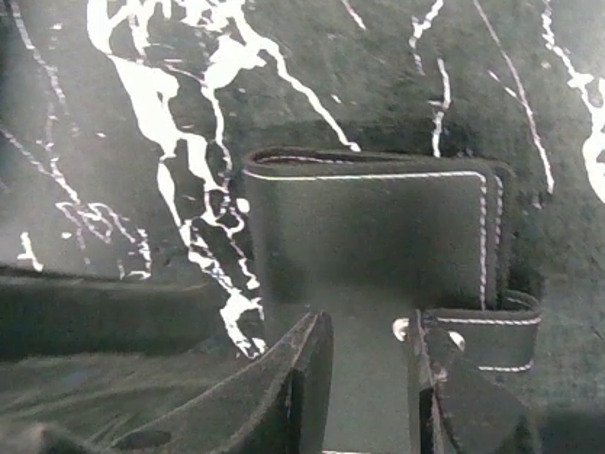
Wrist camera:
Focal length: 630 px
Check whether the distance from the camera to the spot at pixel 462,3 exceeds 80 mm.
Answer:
Yes
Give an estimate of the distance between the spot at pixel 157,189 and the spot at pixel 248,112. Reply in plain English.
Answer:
Roughly 44 mm in a straight line.
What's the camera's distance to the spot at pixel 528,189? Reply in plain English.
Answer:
Approximately 172 mm.
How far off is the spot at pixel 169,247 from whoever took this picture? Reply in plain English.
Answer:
225 mm or so.
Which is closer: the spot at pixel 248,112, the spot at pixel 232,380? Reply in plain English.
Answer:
The spot at pixel 232,380 is closer.
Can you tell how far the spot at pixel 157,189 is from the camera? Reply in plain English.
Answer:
Its depth is about 216 mm.
